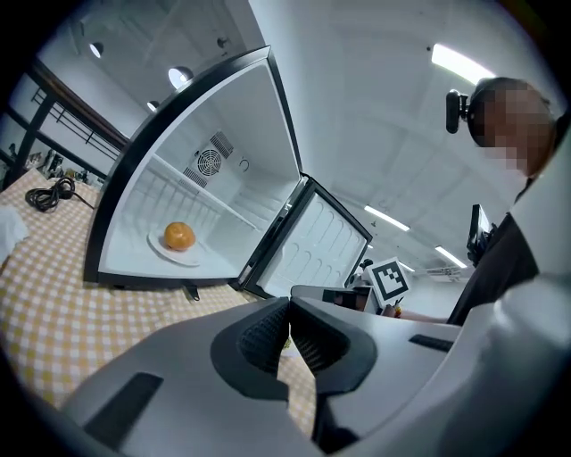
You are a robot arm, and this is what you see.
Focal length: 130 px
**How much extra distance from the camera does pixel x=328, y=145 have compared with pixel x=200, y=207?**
About 195.1 cm

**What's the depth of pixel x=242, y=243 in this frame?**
About 45.5 cm

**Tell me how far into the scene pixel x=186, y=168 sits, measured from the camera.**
About 31.2 cm

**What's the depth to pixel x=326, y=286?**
About 53.3 cm

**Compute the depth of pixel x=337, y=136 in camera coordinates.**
About 240.2 cm

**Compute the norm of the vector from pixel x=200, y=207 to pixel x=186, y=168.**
About 14.6 cm

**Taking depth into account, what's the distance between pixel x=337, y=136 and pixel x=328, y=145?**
About 36.0 cm

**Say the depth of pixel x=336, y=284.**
About 55.0 cm

